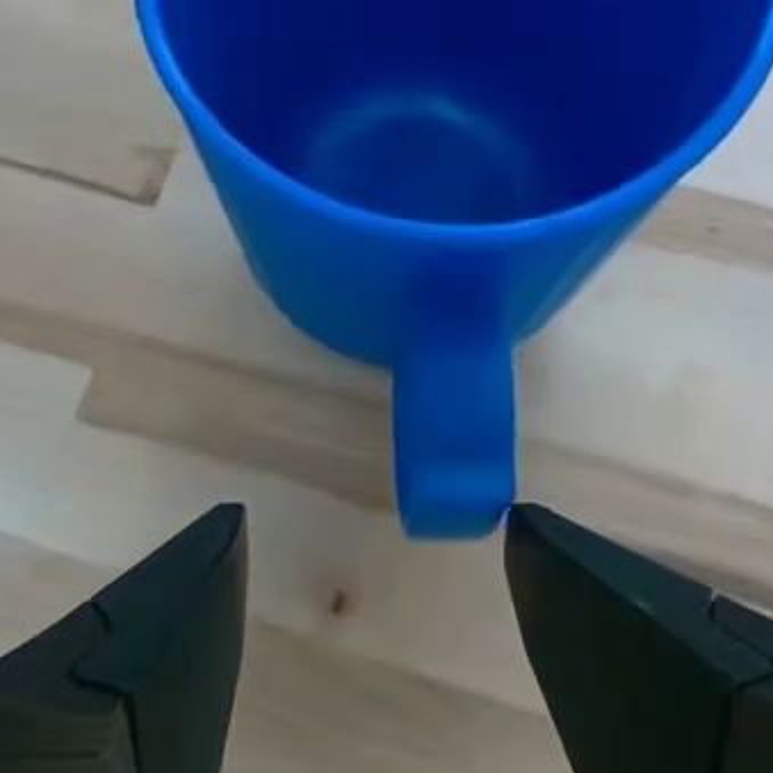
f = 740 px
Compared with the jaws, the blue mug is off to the right.
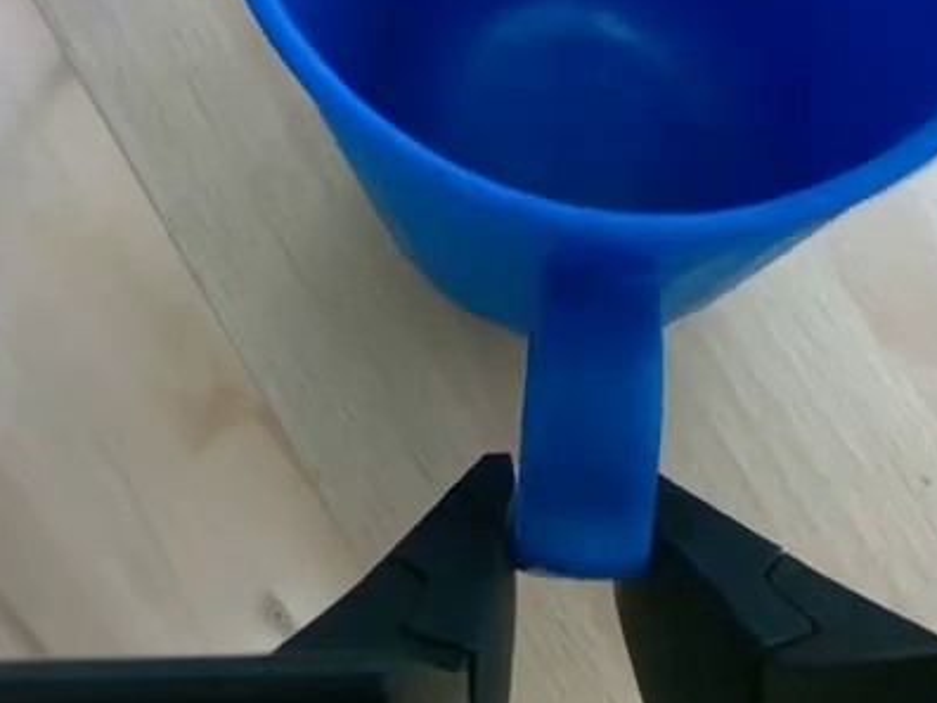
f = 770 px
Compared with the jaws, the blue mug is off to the right.
